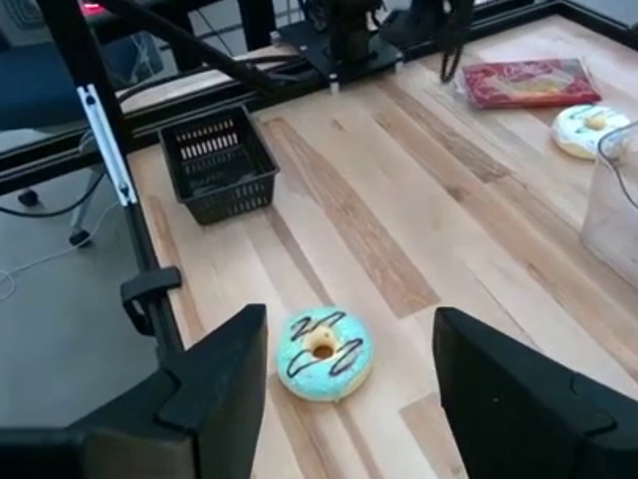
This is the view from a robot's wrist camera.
Q: Estimate the camera's range to the spot at column 112, row 320. (Unit: millimetres) Reply in plain English.
A: The camera is separated from the spot at column 112, row 320 by 1671 mm.
Q: what's the real distance the green-iced donut at column 322, row 351 to the spot at column 182, row 132
(Unit: millimetres) Reply in plain English.
A: A straight line from the green-iced donut at column 322, row 351 to the spot at column 182, row 132 would be 370 mm long.
Q: Which would the camera see as farther away: the green-iced donut at column 322, row 351 or the spot at column 213, row 473? Reply in plain English.
A: Of the green-iced donut at column 322, row 351 and the spot at column 213, row 473, the one sitting further away is the green-iced donut at column 322, row 351.
Q: how far away is the spot at column 174, row 324 from the camera in this shot
(Unit: millimetres) Reply in plain English.
A: The estimated depth of the spot at column 174, row 324 from the camera is 487 mm.
Q: Calculate the distance from the spot at column 626, row 339 to the spot at column 112, row 320. (Unit: millimetres) Reply in plain English.
A: The Euclidean distance from the spot at column 626, row 339 to the spot at column 112, row 320 measures 1565 mm.
Q: Estimate the true distance between the spot at column 352, row 239 and the spot at column 174, row 324. (Unit: millimetres) Reply in plain English.
A: The distance from the spot at column 352, row 239 to the spot at column 174, row 324 is 200 mm.
